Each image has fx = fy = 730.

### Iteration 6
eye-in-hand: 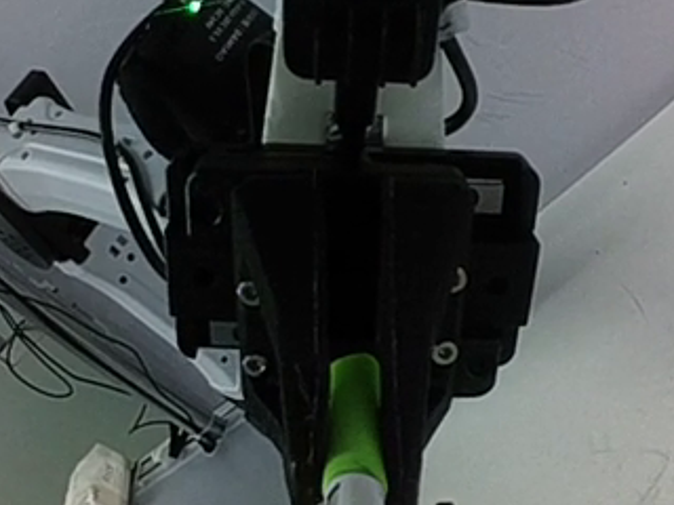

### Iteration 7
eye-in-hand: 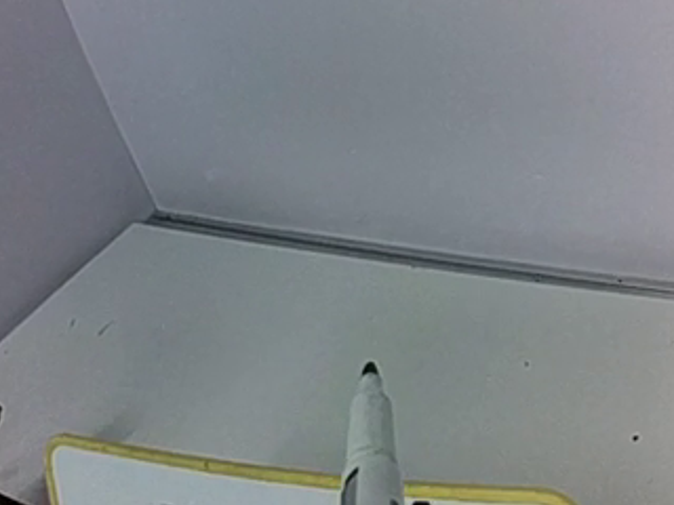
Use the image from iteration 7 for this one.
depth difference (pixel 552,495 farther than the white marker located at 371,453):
14 centimeters
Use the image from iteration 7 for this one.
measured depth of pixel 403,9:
61 centimeters
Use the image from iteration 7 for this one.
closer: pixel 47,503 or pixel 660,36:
pixel 660,36
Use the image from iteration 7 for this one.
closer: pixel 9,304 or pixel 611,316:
pixel 611,316
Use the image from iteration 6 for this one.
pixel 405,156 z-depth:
19 centimeters
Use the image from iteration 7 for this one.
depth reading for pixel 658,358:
54 centimeters
